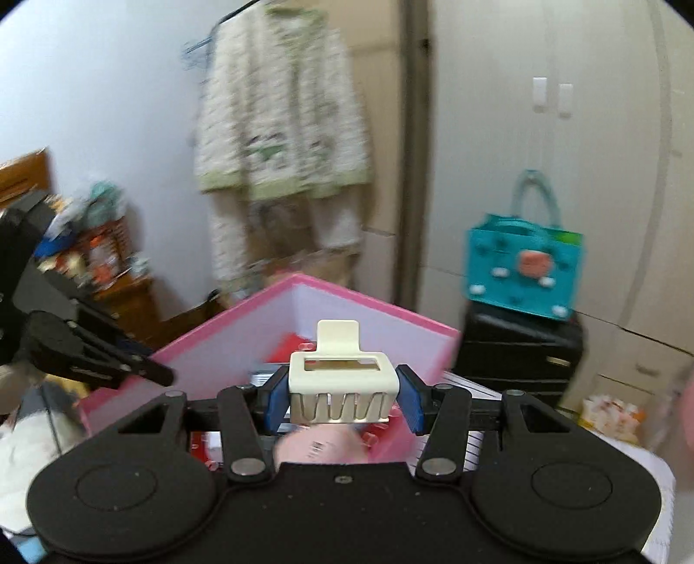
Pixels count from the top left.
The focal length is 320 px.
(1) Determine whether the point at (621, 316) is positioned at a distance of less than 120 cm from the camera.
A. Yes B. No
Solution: A. Yes
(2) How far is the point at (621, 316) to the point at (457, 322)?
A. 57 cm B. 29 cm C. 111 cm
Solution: A. 57 cm
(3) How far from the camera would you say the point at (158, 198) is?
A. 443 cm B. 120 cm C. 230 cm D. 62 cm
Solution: B. 120 cm
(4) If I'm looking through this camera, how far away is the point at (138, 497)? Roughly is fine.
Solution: 4 cm
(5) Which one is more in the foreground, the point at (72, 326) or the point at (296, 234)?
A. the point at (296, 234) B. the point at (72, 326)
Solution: B. the point at (72, 326)
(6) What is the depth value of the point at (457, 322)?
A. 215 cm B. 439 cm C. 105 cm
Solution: C. 105 cm
